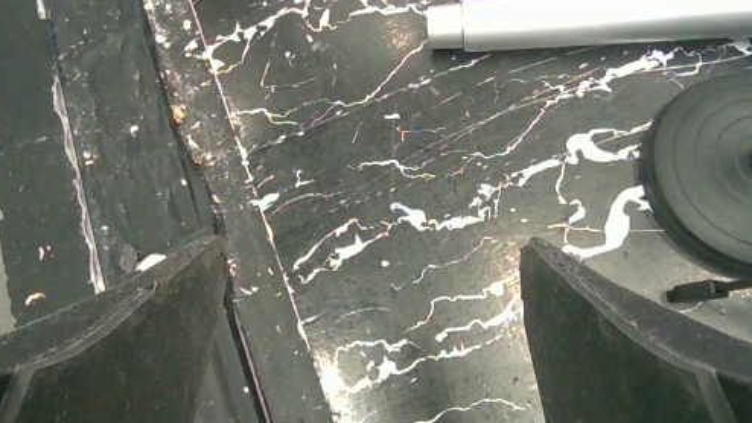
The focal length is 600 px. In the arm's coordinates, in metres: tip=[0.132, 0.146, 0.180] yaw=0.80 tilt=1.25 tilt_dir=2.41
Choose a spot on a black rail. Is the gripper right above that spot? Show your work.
Black rail: at (215, 183)
Where the gripper would land: (416, 336)
Error right in the image ≈ -0.118 m
Error up in the image ≈ 0.092 m
Image right, in the arm's axes = (cos(yaw), sin(yaw)) = (cos(0.80), sin(0.80)) = (0.697, 0.717)
Image up, in the arm's axes = (-sin(yaw), cos(yaw)) = (-0.717, 0.697)
Move = error right × image right + error up × image up = -0.118 × (0.697, 0.717) + 0.092 × (-0.717, 0.697) = (-0.148, -0.020) m
Goal = tip + move = (0.132, 0.146) + (-0.148, -0.020) = (-0.016, 0.126) m
Length of the move = √((-0.148)² + (-0.020)²) = 0.149 m
Lined up (within 0.02 m)? 0.149 ≥ 0.02, so no
